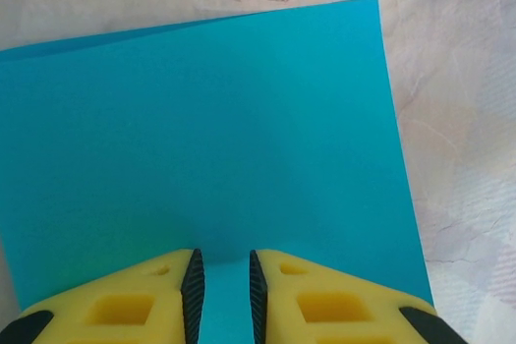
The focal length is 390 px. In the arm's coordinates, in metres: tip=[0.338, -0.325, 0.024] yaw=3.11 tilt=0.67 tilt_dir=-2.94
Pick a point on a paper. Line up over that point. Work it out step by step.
Paper: at (198, 152)
Where the gripper would land: (223, 269)
Error right in the image ≈ -0.007 m
Error up in the image ≈ 0.033 m
Image right, in the arm's axes = (cos(yaw), sin(yaw)) = (cos(3.11), sin(3.11)) = (-1.000, 0.032)
Image up, in the arm's axes = (-sin(yaw), cos(yaw)) = (-0.032, -1.000)
Move = error right × image right + error up × image up = -0.007 × (-1.000, 0.032) + 0.033 × (-0.032, -1.000) = (0.006, -0.033) m
Target = tip + move = (0.338, -0.325) + (0.006, -0.033) = (0.344, -0.358) m
Length of the move = √(0.006² + (-0.033)²) = 0.034 m
Lined up before moving (within 0.02 m)? 0.034 ≥ 0.02, so no
